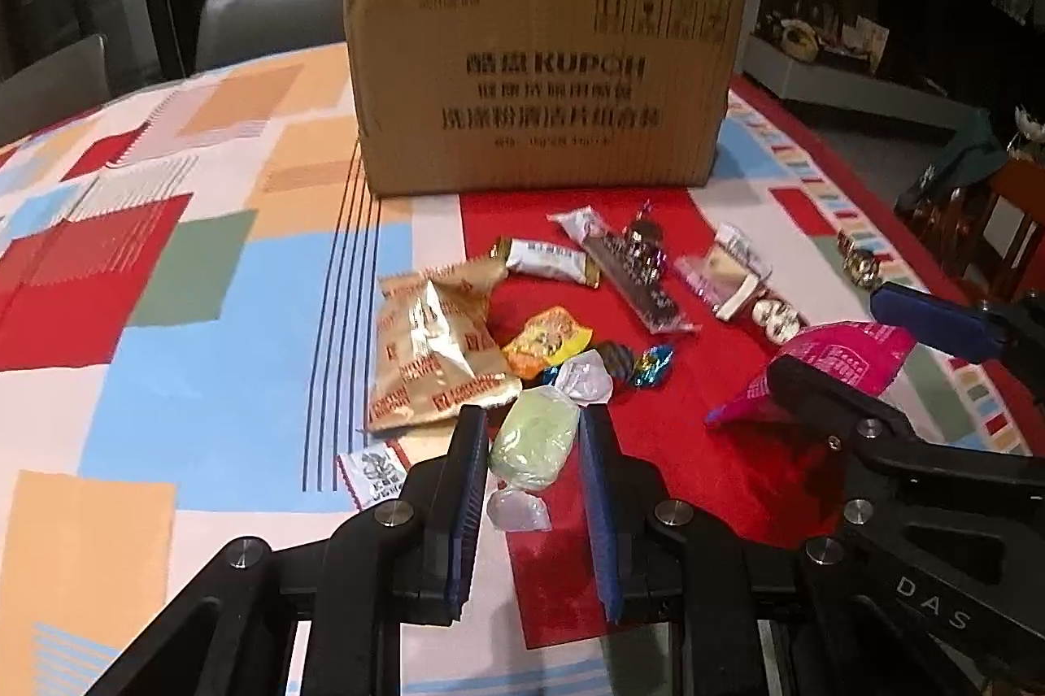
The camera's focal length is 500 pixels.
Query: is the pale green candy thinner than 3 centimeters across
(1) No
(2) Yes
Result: (2) Yes
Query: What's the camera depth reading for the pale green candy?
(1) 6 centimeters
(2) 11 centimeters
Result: (2) 11 centimeters
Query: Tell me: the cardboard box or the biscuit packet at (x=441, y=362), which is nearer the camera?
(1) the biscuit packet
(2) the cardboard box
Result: (1) the biscuit packet
